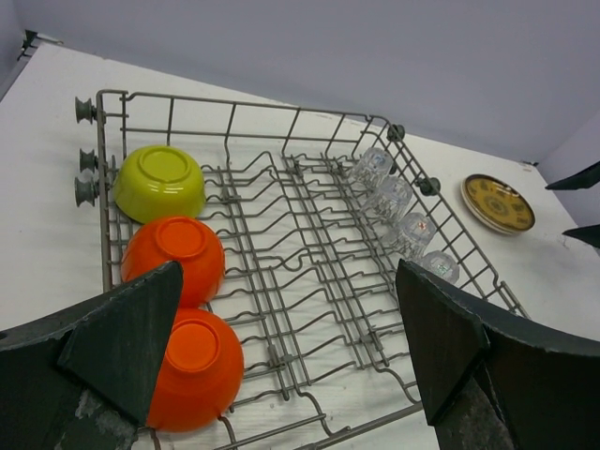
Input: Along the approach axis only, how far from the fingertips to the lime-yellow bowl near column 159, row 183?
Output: Estimated 23.1 centimeters.
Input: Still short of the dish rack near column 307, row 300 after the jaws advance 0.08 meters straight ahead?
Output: Yes.
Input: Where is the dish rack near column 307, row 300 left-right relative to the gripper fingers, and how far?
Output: 1.1 centimeters to the right, roughly.
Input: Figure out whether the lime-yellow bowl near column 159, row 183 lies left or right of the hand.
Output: Left, judging by the image.
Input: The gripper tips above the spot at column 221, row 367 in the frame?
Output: Yes.
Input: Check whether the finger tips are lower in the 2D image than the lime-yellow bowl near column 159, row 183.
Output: Yes.
